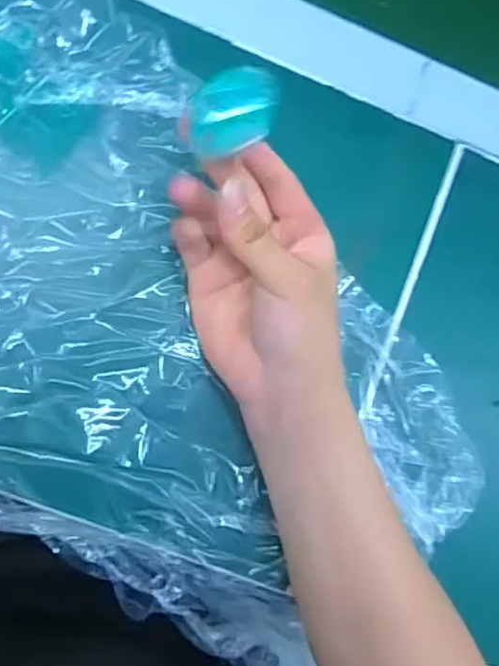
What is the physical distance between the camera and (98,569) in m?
0.352

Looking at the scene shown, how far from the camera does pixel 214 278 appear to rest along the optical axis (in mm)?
325

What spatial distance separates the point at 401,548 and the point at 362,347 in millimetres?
111

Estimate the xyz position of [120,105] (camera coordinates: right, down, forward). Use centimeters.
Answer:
(-7.4, -13.1, 32.9)

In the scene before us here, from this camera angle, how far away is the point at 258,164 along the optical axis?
32.6 cm

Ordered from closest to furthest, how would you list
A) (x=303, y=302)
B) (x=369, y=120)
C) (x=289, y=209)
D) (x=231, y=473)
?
(x=303, y=302) → (x=289, y=209) → (x=231, y=473) → (x=369, y=120)

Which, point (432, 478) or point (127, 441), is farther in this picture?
point (432, 478)

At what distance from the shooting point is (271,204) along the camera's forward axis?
1.084ft

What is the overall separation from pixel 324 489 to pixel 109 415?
11.8 cm

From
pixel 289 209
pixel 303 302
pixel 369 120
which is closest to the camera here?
pixel 303 302

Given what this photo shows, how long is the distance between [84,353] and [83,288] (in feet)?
0.117

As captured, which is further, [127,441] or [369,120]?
[369,120]

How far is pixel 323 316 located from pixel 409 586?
15.1 cm

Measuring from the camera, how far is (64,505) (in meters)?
0.335

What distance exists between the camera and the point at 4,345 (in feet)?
1.011

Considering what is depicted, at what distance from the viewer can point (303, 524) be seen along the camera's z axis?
33.5 centimetres

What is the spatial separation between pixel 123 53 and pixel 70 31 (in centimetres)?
3.3

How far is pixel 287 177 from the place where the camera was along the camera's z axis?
32.7 cm

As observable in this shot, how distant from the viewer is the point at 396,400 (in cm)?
38.2

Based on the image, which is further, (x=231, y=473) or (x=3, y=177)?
(x=231, y=473)

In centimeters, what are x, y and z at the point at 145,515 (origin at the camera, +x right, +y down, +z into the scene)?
(-6.0, 10.2, 34.5)

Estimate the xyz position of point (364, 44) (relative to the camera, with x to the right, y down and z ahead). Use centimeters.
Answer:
(7.2, -18.4, 38.0)

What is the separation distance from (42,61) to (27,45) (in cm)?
1.2
